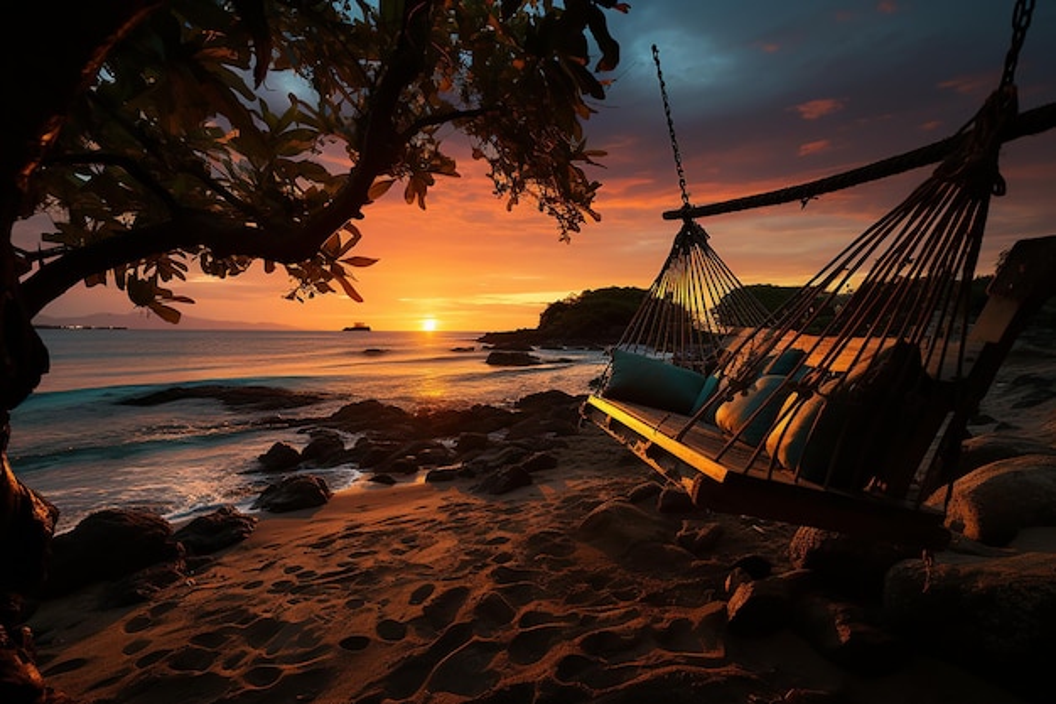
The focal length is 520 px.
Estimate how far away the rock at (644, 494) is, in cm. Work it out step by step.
Endpoints: (626, 498), (661, 486)
Real size ≈ 27.5 cm
Size in the image = √((661 - 626)² + (498 - 486)²) = 37 px
Depth = focal length × real size / size in the image = 520 × 27.5 / 37 = 386.5 cm
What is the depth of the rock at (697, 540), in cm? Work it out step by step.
Endpoints: (676, 534), (724, 534)
Real size ≈ 26.4 cm
Size in the image = 724 - 676 = 48 px
Depth = focal length × real size / size in the image = 520 × 26.4 / 48 = 286.0 cm
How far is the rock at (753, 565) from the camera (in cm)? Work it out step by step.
Endpoints: (733, 567), (773, 567)
Real size ≈ 19.1 cm
Size in the image = 773 - 733 = 40 px
Depth = focal length × real size / size in the image = 520 × 19.1 / 40 = 248.3 cm
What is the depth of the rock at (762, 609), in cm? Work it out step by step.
Endpoints: (725, 606), (790, 606)
Real size ≈ 25.5 cm
Size in the image = 790 - 725 = 65 px
Depth = focal length × real size / size in the image = 520 × 25.5 / 65 = 204.0 cm
